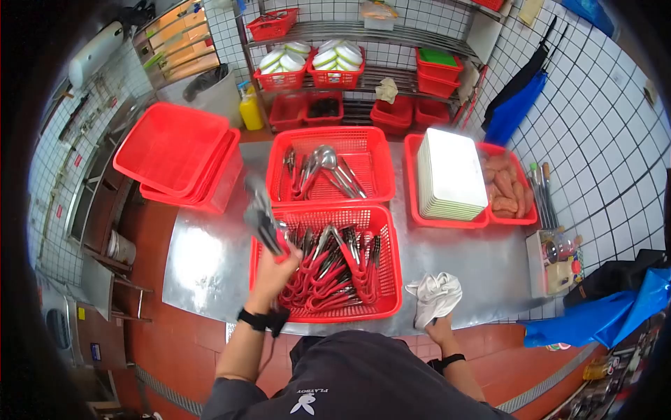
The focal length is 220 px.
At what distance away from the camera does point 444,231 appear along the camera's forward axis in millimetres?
795

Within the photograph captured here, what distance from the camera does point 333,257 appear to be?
0.679 metres

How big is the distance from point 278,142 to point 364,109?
6.008 ft

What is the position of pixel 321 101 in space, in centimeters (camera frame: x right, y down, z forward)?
(-34.3, -120.8, 201.5)

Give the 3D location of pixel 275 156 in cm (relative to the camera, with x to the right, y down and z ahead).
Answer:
(-29.6, -22.4, 74.5)

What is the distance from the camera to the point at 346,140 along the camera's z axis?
0.874 m

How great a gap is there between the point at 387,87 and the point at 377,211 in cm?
134.8

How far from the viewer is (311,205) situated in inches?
26.99

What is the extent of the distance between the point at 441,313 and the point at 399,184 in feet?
1.691

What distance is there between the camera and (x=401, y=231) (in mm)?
764

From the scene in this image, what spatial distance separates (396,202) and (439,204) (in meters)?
0.222

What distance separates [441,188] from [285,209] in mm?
497

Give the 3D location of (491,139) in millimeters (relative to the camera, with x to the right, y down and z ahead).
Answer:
(982, -556, 1237)

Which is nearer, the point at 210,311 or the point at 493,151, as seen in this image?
the point at 210,311

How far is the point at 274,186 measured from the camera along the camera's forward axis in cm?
70.0

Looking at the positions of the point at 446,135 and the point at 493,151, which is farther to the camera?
the point at 493,151

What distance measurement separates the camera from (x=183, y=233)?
2.370 feet

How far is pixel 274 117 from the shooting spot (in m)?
2.006

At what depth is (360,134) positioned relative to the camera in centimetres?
88.3

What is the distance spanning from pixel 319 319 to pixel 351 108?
7.632 feet
